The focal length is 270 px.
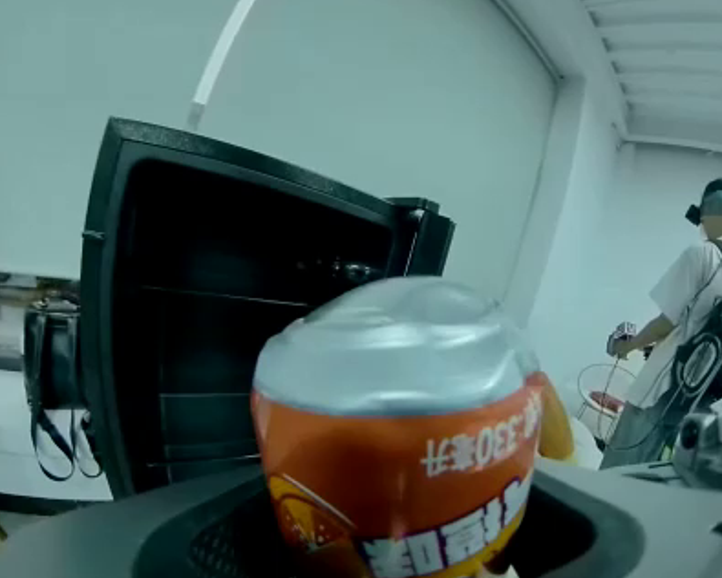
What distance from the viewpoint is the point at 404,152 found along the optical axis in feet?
3.43

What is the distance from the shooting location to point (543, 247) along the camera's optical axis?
4.772 ft

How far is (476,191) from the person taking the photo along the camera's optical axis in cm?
127.6

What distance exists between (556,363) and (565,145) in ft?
5.15

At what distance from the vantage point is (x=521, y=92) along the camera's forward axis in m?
1.28

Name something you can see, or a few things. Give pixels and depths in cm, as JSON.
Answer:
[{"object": "can", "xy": [397, 463], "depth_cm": 4.6}]

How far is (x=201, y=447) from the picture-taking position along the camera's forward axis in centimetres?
57.8

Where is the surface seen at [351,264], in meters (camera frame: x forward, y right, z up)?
(0.407, -0.014, 0.037)

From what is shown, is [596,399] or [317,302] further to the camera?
[596,399]

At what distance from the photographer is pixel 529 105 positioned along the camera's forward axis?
4.376 feet

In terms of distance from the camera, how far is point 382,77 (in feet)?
3.04

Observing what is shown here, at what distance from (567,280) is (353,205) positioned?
1916 millimetres

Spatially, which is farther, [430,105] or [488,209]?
[488,209]

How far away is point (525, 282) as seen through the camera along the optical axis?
4.972ft

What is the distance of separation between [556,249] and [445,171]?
91.4cm

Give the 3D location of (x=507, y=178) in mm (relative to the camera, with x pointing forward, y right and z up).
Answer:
(1371, 789, 633)

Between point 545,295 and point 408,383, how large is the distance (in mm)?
1838

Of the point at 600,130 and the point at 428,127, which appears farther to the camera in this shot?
the point at 600,130
